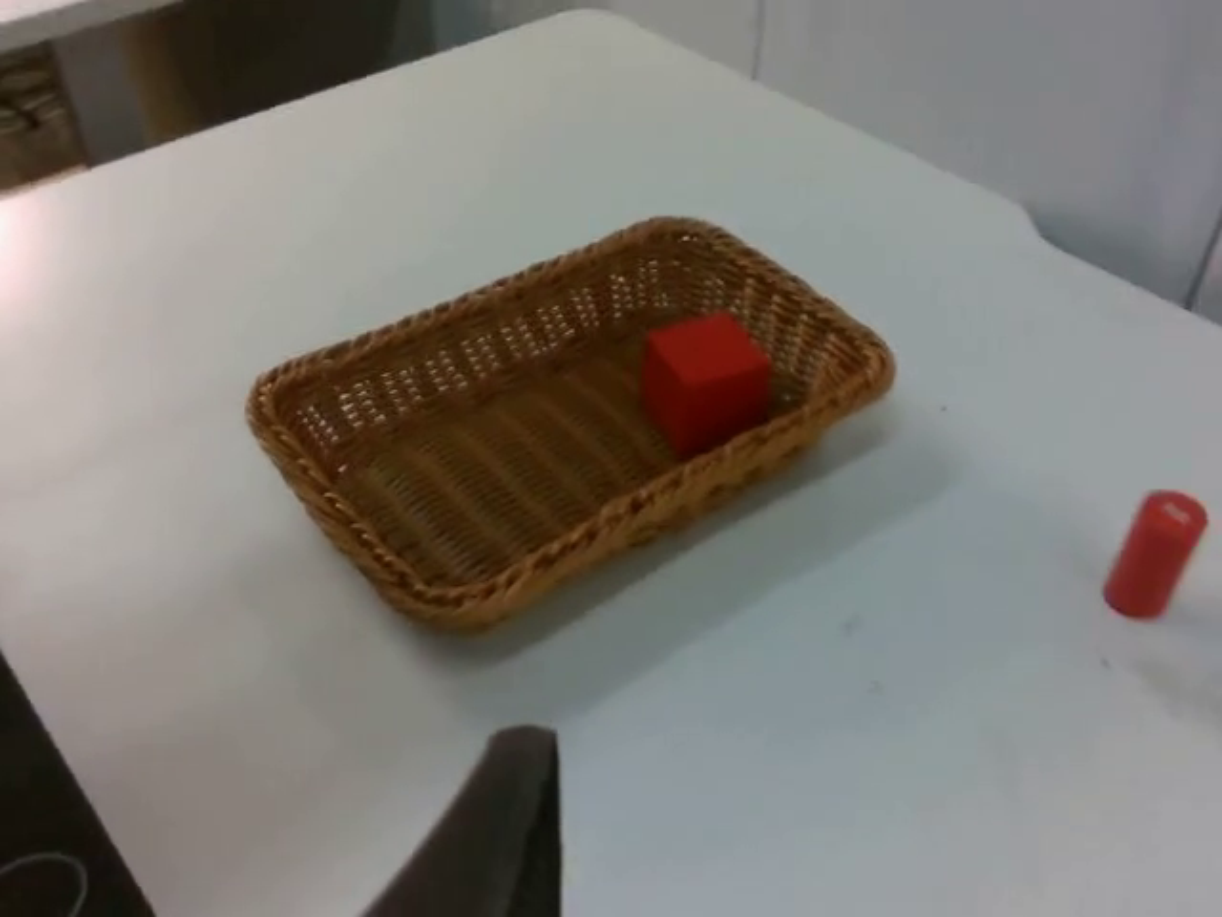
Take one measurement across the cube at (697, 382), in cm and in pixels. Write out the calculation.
Actual span ≈ 6.9 cm
Edges: (646, 408), (761, 351)
Span in the image = sqrt((761 - 646)^2 + (408 - 351)^2) = 128 px
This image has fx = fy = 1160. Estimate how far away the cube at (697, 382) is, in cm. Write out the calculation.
Depth = focal length * actual span / span in the image = 1160 * 6.9 / 128 = 62.5 cm
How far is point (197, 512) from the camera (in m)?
0.603
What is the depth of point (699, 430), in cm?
59.6
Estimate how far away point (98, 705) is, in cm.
51.6
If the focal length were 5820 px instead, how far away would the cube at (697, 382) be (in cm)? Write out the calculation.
Depth = focal length * actual span / span in the image = 5820 * 6.9 / 128 = 313.7 cm
